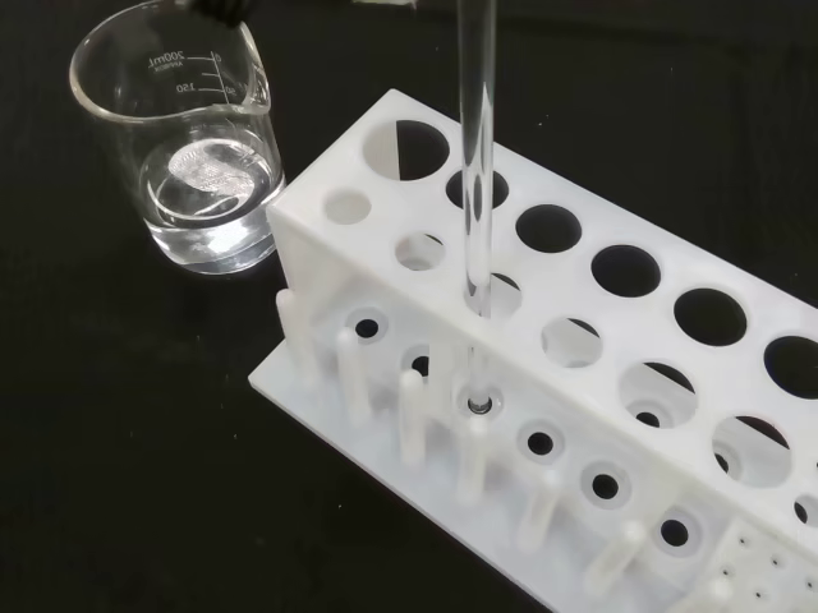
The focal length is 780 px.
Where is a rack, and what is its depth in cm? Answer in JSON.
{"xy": [575, 385], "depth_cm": 22.5}
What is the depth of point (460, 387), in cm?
30.6
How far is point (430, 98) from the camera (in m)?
0.408
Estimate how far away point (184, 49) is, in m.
0.320
